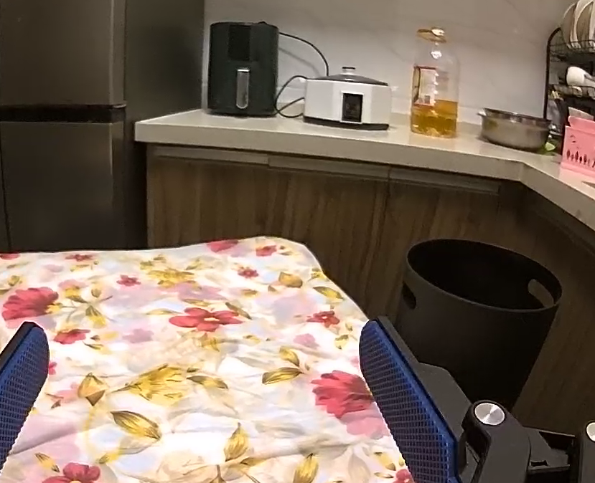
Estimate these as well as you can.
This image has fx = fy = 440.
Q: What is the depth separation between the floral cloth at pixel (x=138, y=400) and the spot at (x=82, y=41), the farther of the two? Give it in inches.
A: approx. 19.4 inches
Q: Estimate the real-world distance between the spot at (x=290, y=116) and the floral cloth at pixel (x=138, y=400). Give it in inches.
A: approx. 46.9 inches
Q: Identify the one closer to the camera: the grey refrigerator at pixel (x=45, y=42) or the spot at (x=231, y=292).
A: the spot at (x=231, y=292)
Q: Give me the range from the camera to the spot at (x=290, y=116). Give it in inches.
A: approx. 54.9 inches
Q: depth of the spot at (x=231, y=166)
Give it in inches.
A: approx. 41.5 inches
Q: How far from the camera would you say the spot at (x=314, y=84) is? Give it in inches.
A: approx. 48.6 inches
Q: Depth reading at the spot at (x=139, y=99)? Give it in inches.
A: approx. 40.6 inches
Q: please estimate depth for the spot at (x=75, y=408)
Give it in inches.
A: approx. 12.4 inches
